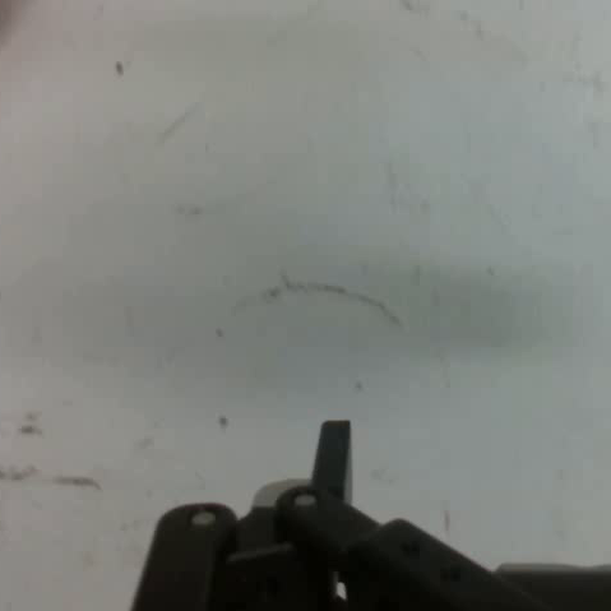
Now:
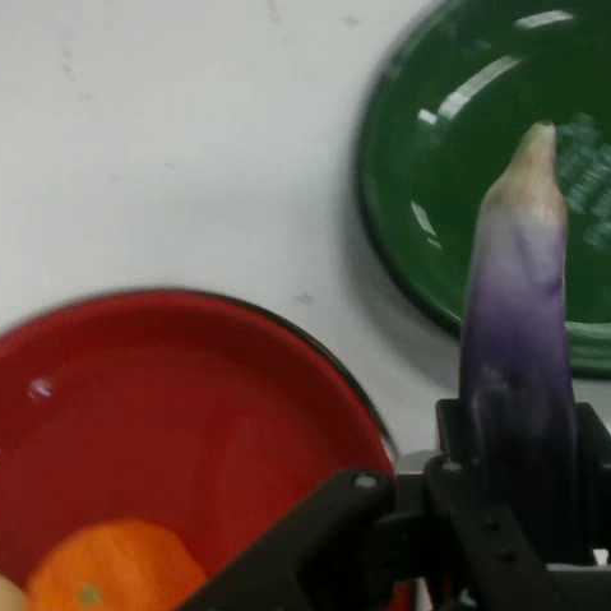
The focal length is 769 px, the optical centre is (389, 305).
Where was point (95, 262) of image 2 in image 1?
out of view
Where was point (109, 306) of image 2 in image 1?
out of view
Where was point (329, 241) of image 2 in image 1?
out of view
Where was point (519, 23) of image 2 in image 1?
out of view
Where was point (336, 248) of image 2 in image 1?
out of view
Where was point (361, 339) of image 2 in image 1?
out of view
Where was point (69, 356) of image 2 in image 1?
out of view
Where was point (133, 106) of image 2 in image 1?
out of view
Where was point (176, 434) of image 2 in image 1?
out of view
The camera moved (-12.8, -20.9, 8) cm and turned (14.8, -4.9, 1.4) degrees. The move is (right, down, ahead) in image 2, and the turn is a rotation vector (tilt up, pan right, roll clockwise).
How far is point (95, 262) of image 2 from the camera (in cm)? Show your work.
Same point in image 1: out of view, so can't triangulate
Estimated depth ~ 39.0 cm
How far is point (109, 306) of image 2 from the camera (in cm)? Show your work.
Same point in image 1: out of view, so can't triangulate
Estimated depth ~ 34.9 cm
